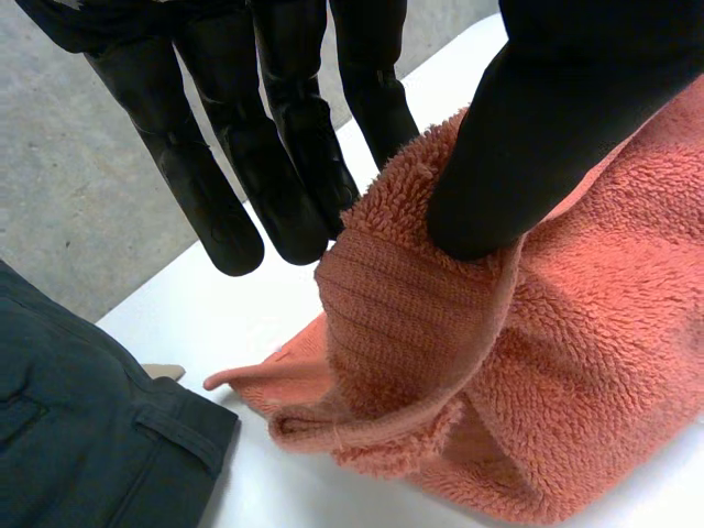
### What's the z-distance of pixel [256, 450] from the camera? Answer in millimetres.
254

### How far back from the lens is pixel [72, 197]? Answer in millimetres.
536

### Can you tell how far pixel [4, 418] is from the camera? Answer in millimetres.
192

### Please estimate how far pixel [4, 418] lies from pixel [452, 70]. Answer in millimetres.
695

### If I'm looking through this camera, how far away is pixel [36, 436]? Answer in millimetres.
195

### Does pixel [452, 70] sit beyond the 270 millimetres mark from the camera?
yes

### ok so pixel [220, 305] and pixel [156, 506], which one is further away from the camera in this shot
pixel [220, 305]

